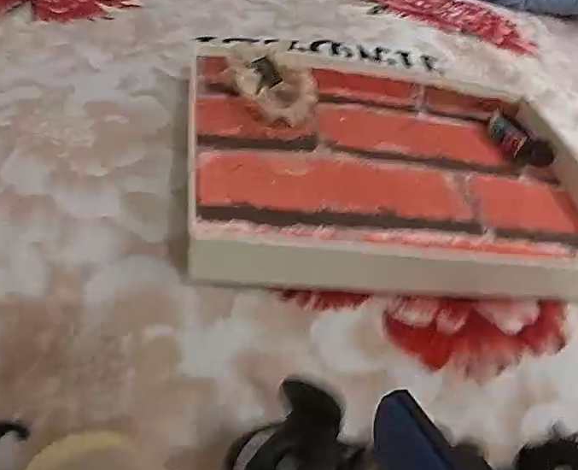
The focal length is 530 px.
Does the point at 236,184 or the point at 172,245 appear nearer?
the point at 172,245

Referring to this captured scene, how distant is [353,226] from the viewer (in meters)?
0.33

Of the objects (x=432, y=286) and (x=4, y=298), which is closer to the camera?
(x=4, y=298)

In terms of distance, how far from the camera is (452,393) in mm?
254

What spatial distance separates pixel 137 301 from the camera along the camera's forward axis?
25.8 centimetres

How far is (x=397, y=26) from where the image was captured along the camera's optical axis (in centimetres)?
62.4

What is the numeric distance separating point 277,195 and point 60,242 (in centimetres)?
13.8

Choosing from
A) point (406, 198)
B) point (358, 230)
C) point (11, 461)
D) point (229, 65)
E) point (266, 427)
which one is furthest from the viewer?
point (229, 65)

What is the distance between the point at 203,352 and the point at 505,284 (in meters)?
0.18

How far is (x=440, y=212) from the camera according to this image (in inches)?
14.21

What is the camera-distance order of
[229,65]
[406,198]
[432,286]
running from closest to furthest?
[432,286]
[406,198]
[229,65]

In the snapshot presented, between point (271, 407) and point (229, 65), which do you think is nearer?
point (271, 407)

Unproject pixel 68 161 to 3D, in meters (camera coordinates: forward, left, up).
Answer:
(0.329, 0.146, 0.051)

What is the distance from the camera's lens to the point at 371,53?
1.816 feet

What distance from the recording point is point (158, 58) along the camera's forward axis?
0.47 metres

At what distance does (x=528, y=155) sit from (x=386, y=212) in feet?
0.59

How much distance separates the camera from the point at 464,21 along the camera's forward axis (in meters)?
0.73

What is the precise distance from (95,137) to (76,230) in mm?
100

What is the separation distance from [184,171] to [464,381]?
0.711ft

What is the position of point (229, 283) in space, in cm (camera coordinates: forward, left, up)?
(27.9, 3.2, -2.5)

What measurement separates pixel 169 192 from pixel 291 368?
142 millimetres

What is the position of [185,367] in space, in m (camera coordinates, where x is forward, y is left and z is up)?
(0.236, 0.047, -0.062)

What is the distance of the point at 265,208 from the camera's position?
0.33 m
